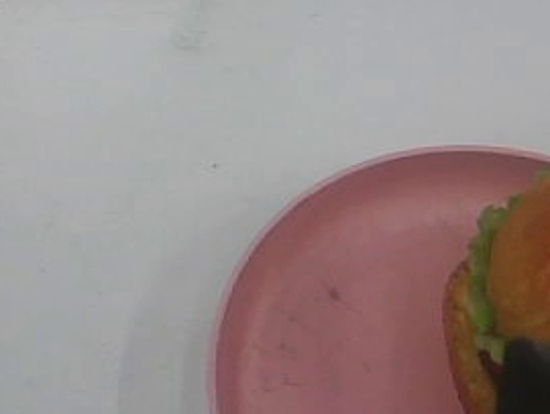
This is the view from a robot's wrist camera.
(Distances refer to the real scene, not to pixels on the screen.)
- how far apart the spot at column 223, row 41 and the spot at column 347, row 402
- 20.6 centimeters.
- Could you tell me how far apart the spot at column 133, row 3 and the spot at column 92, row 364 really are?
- 21.0 centimeters.
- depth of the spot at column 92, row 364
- 39.2 centimeters.
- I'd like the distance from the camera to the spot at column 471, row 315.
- 33.5 centimeters.
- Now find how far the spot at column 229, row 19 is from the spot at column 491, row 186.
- 17.0 centimeters.
